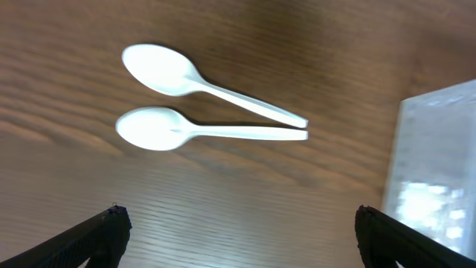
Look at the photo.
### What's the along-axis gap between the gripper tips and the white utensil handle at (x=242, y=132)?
0.131m.

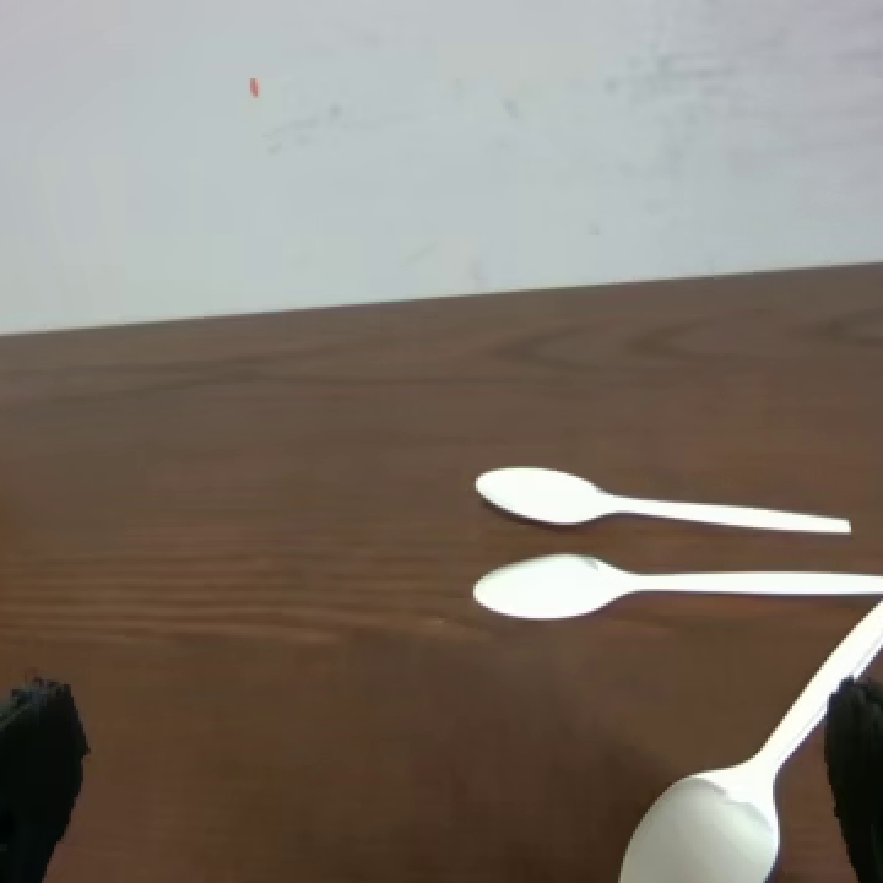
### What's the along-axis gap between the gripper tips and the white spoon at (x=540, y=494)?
0.264m.

